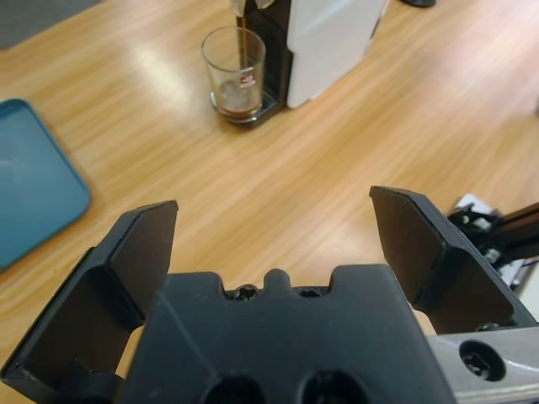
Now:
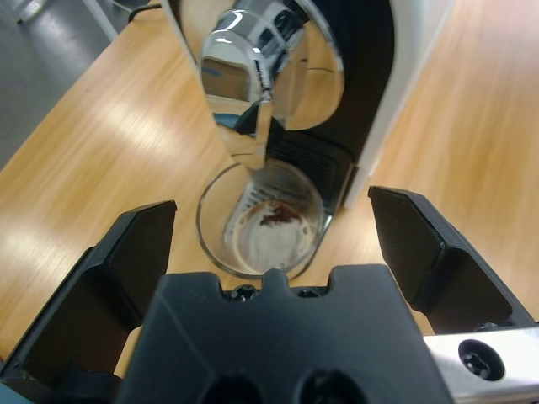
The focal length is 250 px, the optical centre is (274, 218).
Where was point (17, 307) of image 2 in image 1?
[62, 93]
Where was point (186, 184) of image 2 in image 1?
[200, 64]
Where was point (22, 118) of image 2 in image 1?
[62, 15]
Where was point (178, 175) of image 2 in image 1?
[196, 57]
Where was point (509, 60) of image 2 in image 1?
[425, 71]
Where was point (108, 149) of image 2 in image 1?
[156, 27]
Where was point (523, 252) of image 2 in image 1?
[375, 161]
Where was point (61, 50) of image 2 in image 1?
out of view
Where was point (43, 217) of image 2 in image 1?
[98, 50]
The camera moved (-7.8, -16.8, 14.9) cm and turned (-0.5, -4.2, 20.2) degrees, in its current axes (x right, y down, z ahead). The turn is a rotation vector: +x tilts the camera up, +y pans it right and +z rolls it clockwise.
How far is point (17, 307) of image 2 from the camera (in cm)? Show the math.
In image 1: (62, 93)
Lens distortion: too large to triangulate
Estimated depth ~ 25.0 cm
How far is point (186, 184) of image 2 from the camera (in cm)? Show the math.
In image 1: (200, 64)
Lens distortion: small
Without the rotation = (200, 64) rotated by (0.5, 4.2, -20.2) degrees = (171, 96)
Disparity in y = 96 - 184 = -88 px
Pixels from centre = 96 - 218 = -122 px
Depth = (focal length * move down - pixels from centre * move ahead) / disparity = (250 * (-16.8) - (-122) * 14.9) / (-88) = (-4200 - (-1817.8)) / (-88) = -2382.2 / (-88) = 27.1 cm
